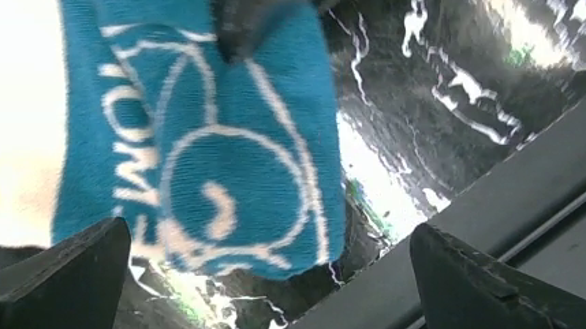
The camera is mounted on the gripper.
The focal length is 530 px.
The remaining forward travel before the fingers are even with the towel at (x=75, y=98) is 10.5 centimeters.
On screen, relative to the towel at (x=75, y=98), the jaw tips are lower.
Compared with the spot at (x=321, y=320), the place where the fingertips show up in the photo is higher.
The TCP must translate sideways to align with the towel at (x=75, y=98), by 9.3 centimeters to the left.
